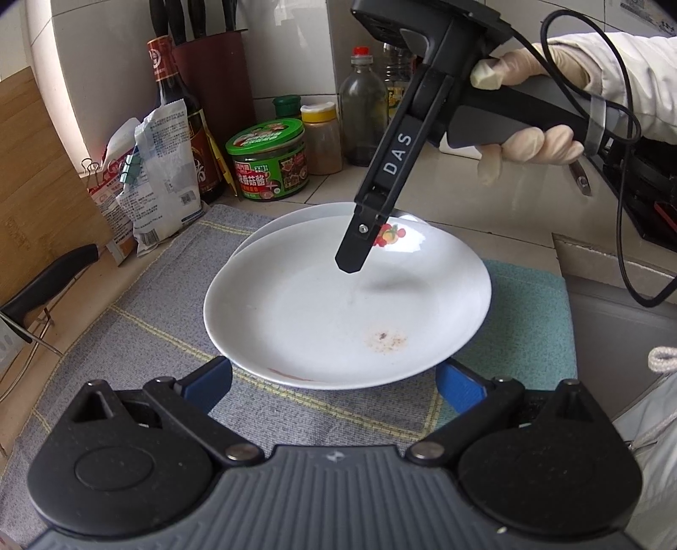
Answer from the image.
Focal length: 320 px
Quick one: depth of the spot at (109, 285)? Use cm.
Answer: About 30cm.
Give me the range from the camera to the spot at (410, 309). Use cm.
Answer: About 18cm.
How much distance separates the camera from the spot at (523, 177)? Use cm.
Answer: About 40cm.
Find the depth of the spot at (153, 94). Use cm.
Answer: About 35cm.
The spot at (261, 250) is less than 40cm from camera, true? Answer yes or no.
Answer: Yes.
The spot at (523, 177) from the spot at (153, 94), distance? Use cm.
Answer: About 57cm.
